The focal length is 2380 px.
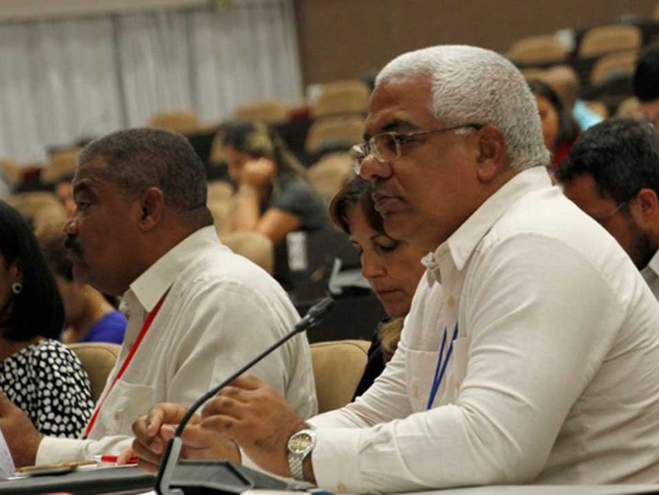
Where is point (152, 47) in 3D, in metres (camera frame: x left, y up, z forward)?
(2.34, 2.65, 31.53)

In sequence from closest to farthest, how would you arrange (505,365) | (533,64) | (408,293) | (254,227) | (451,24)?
1. (505,365)
2. (408,293)
3. (254,227)
4. (533,64)
5. (451,24)

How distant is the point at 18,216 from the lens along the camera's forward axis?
22.0 ft

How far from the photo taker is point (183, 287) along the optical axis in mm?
5473

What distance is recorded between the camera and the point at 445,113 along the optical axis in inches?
150

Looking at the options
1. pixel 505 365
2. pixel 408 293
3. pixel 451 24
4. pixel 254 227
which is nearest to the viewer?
pixel 505 365

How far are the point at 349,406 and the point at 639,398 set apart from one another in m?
0.95

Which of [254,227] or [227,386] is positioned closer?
[227,386]

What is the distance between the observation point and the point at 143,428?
4165mm

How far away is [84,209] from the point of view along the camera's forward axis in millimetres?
5696

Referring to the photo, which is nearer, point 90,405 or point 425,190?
point 425,190

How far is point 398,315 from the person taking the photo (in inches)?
219

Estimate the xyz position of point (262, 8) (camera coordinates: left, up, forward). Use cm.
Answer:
(90, 321, 3203)

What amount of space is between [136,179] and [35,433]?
68 centimetres

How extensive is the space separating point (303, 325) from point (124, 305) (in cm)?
229

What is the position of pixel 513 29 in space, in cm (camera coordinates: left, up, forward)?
(-229, 270, 2961)

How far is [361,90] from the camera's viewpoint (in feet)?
80.2

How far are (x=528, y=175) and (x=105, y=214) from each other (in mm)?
1960

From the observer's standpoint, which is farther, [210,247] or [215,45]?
[215,45]

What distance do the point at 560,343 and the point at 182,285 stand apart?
2.24 m

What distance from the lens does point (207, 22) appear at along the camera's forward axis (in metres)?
31.8

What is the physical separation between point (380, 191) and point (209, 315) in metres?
1.34

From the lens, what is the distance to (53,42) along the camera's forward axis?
1195 inches
